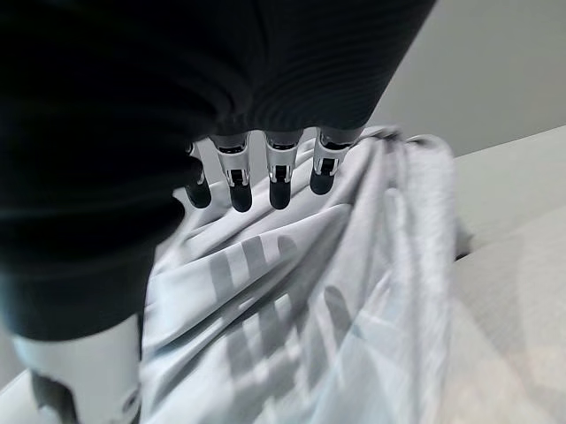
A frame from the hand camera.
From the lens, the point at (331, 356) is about 175 millimetres away.
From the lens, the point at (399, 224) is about 228 millimetres away.
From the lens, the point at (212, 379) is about 196 millimetres away.
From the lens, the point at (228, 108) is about 70 millimetres away.
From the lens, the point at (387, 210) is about 237 millimetres away.
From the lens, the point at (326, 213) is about 219 millimetres away.
